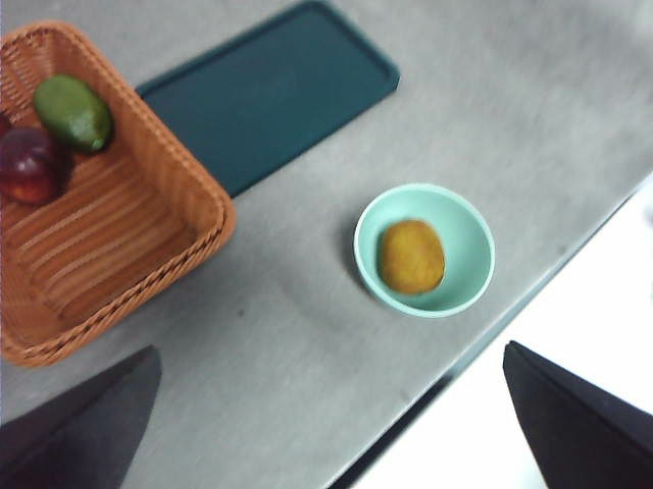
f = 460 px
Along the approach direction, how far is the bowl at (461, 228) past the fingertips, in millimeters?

The bowl at (461, 228) is 299mm ahead.

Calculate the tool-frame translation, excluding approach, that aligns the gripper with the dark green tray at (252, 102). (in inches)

It's 3.5in to the left and 1.6in up.

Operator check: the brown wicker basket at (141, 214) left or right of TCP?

Left, no doubt.

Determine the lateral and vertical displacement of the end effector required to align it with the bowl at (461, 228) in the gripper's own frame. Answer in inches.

It's 4.6in to the right and 2.5in down in the gripper's frame.

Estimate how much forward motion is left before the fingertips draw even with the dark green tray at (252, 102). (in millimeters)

421mm.

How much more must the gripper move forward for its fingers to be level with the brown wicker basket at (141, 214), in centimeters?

Estimated 30.8cm.

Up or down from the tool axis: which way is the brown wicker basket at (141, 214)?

Move the gripper down.

